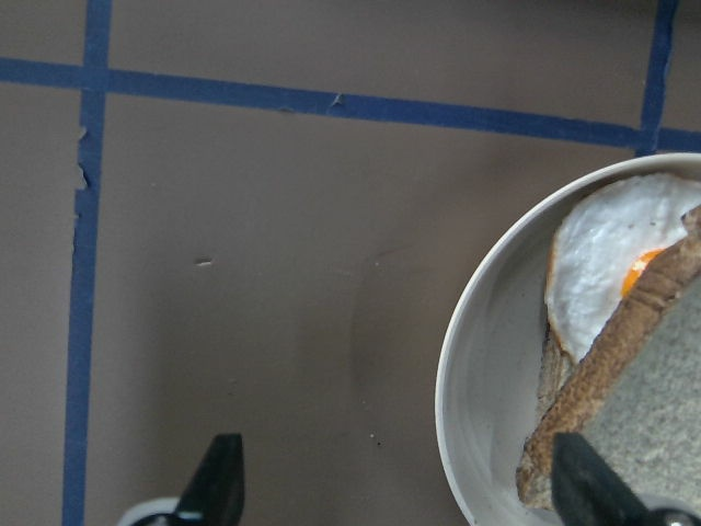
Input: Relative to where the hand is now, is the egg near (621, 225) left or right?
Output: right
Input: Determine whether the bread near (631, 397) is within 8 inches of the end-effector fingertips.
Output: yes
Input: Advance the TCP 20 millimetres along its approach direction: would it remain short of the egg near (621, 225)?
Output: yes
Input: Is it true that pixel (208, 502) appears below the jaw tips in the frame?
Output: yes
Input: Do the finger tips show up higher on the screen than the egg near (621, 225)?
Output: no
